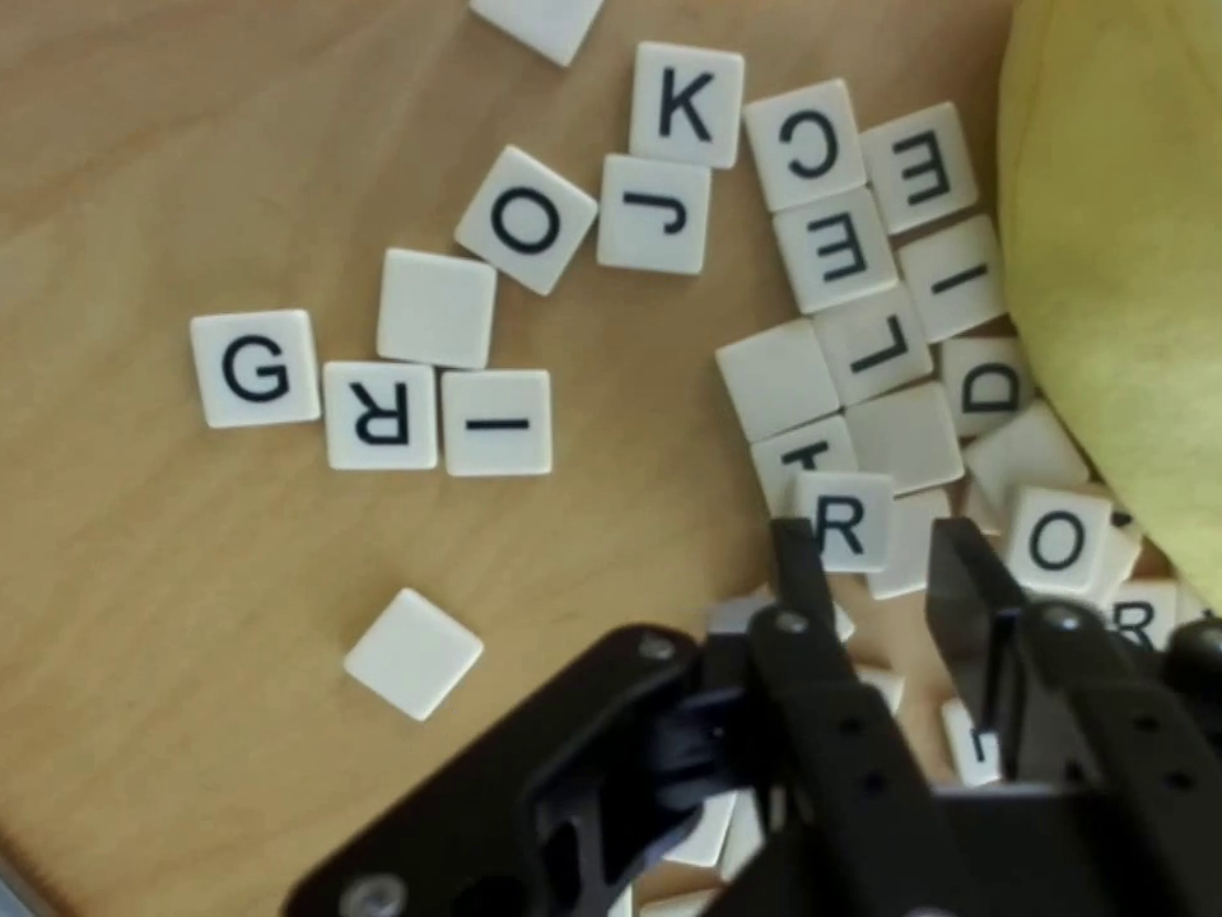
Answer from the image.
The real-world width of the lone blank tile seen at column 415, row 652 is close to 1.9 cm.
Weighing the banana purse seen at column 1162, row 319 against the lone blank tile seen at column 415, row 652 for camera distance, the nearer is the banana purse.
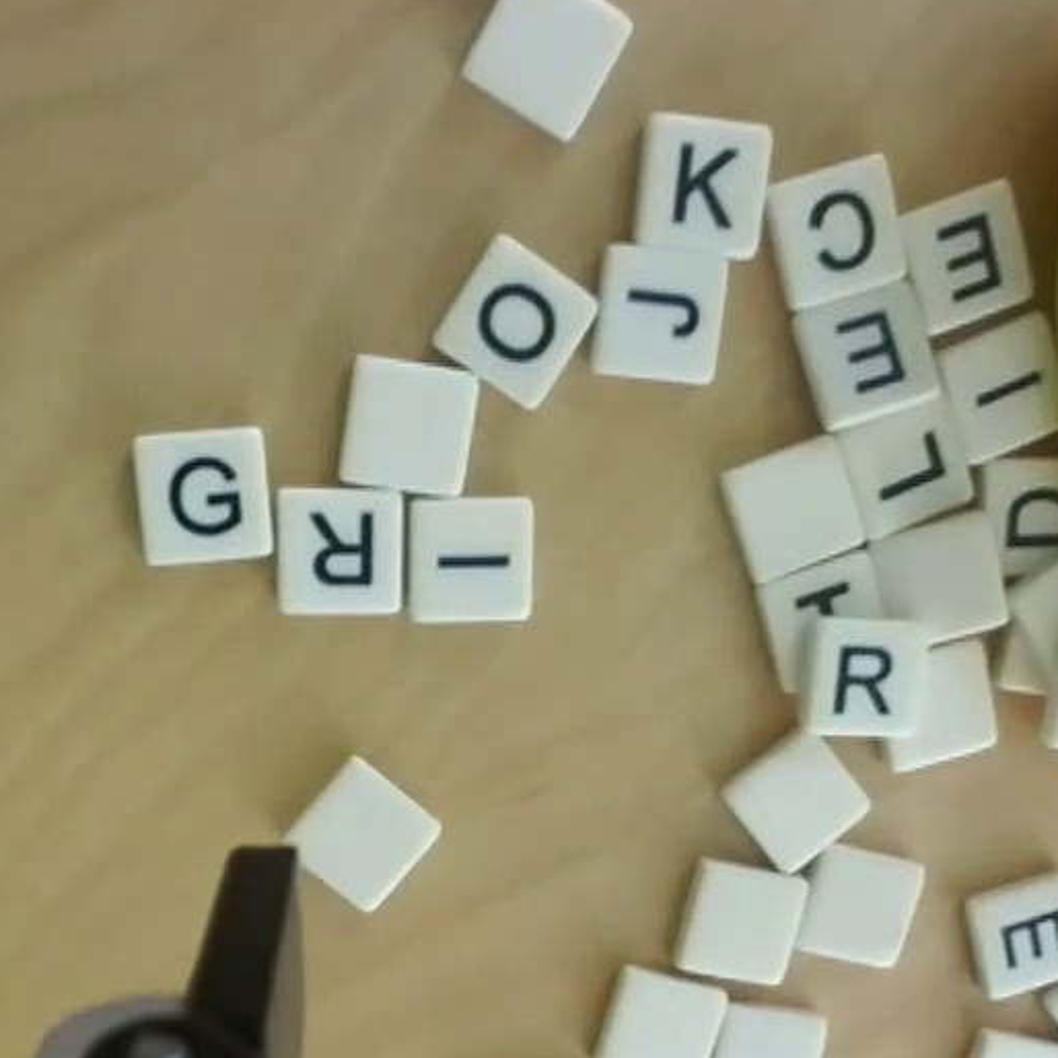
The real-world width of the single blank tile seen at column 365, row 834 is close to 2.0 cm.
